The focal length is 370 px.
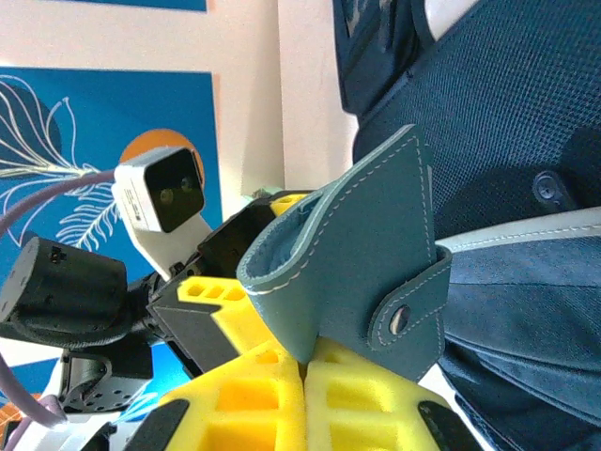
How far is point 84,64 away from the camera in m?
0.646

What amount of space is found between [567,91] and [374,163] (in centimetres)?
9.2

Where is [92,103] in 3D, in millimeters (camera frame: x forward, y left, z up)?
(659, 372, 219)

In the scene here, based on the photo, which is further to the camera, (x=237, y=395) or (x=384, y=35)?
(x=384, y=35)

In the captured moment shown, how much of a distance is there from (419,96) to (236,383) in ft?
0.637

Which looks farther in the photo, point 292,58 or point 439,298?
point 292,58

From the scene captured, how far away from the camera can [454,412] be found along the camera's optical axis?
0.199 feet

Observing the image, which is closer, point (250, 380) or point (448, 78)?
point (250, 380)

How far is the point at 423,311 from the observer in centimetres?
12.1

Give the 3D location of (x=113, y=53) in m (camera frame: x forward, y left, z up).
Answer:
(0.657, 0.334, 0.310)

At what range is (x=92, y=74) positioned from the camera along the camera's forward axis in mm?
652

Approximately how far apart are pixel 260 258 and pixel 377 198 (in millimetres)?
33

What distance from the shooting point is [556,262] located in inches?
5.48

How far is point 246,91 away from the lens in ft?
2.456

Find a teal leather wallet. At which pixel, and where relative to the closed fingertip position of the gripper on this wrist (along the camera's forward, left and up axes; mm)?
(357, 272), offset (3, -14, 21)

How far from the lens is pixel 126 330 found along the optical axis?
268 mm

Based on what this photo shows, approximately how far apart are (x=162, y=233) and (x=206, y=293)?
0.076m

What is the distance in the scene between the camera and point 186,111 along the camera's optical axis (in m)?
0.718
